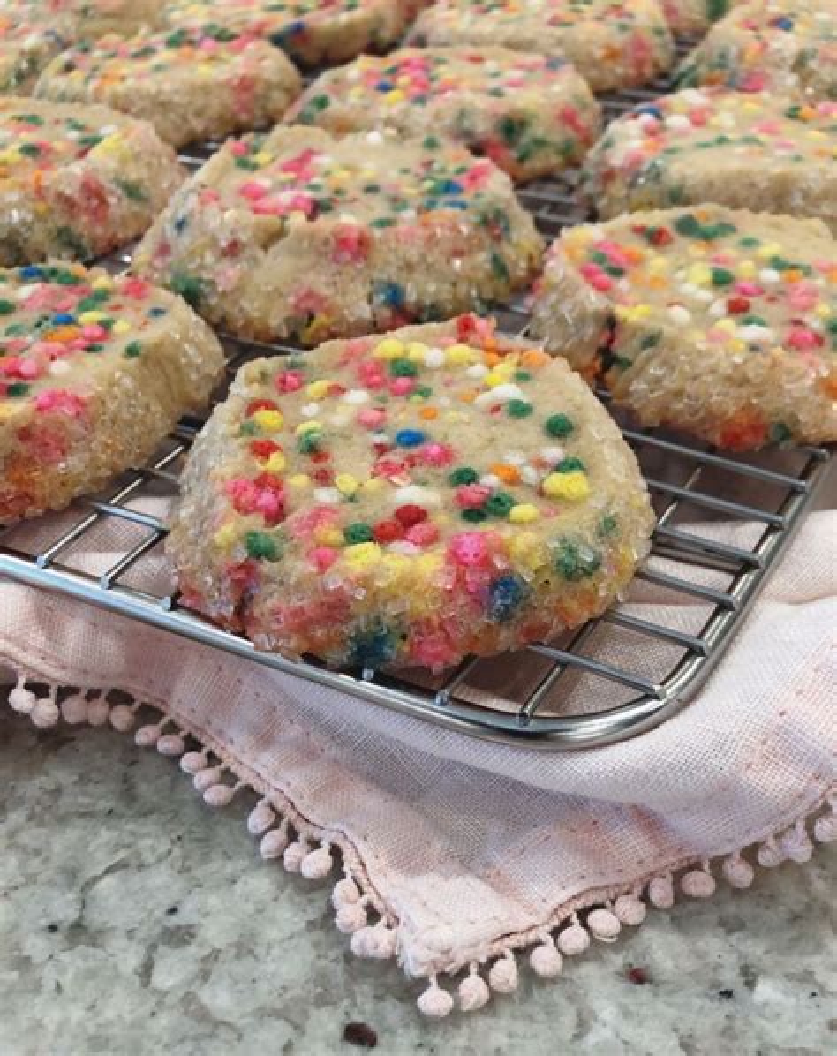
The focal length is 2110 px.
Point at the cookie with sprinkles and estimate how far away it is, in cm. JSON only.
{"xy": [408, 500], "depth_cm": 28.3}
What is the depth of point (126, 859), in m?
0.275
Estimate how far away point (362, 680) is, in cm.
27.1
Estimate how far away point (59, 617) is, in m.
0.292
